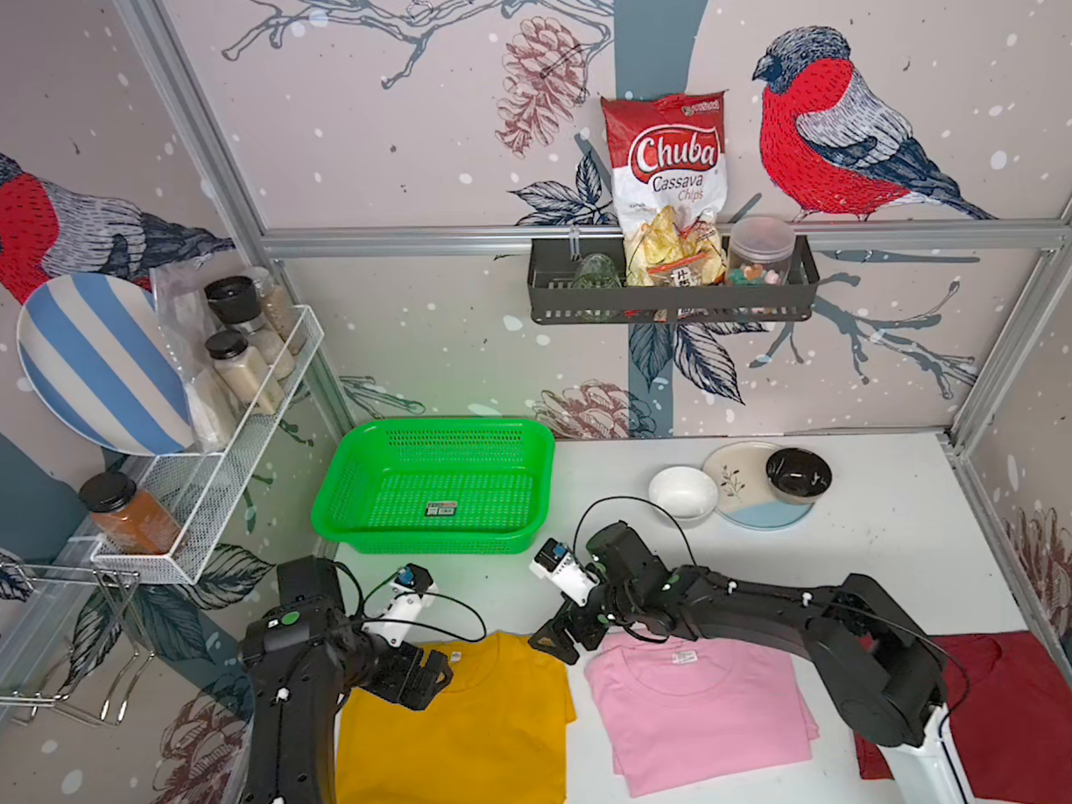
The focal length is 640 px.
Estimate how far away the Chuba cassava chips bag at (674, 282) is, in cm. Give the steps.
Endpoints: (625, 286), (724, 278)
True size ≈ 14.6 cm
Size in the image = √((724 - 625)² + (286 - 278)²) = 99 px
Depth = focal length · true size / size in the image = 640 · 14.6 / 99 = 94.4 cm
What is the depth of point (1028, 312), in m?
1.035
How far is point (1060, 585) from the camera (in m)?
1.008
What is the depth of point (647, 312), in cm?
89.6
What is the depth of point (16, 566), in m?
0.593
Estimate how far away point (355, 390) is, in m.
1.182
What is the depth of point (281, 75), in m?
0.807
